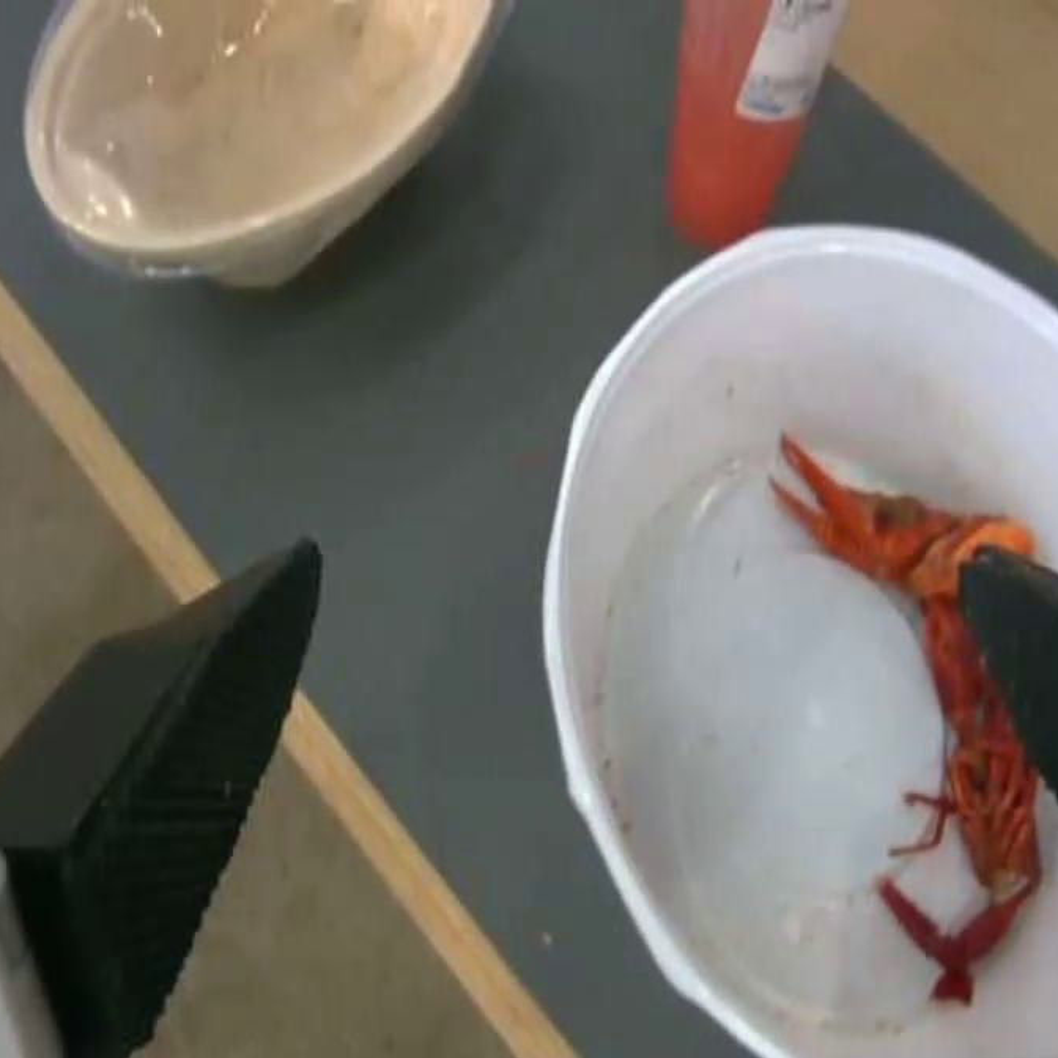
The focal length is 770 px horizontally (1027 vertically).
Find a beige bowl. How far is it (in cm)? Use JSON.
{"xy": [243, 126], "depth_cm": 36.2}
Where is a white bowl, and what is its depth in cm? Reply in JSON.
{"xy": [920, 314], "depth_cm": 29.9}
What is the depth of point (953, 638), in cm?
31.0
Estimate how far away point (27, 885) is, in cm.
6.7
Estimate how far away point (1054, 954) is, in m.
0.262
